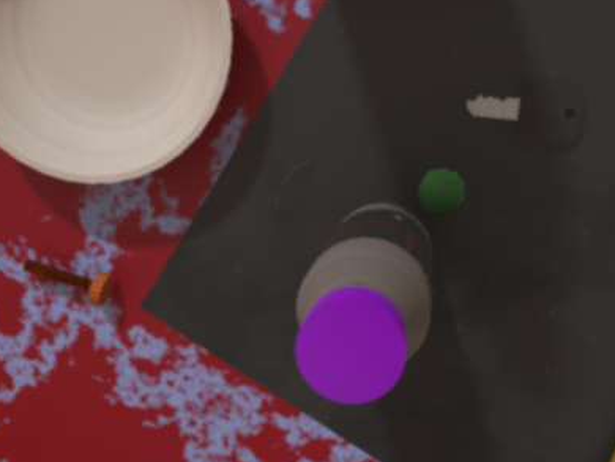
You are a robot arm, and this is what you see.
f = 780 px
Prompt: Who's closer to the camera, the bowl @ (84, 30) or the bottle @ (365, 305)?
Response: the bottle

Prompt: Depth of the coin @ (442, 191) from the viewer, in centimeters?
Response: 32.2 cm

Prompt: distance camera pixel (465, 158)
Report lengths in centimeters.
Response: 32.0 cm

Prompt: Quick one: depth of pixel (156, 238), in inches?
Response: 13.7 in

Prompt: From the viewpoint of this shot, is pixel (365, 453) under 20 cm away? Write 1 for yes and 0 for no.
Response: 0

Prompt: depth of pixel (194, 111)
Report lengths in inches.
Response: 12.5 in

